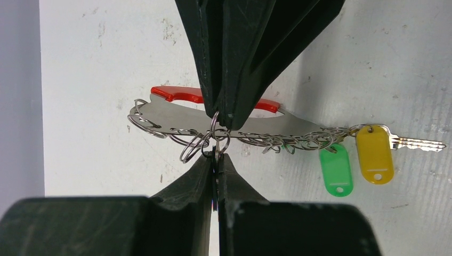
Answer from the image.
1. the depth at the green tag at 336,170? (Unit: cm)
18.9 centimeters
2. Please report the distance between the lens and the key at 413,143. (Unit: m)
0.173 meters
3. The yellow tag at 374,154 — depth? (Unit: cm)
17.6 centimeters
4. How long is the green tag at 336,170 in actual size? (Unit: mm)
44 millimeters
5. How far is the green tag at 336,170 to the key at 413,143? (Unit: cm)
5.9 centimeters
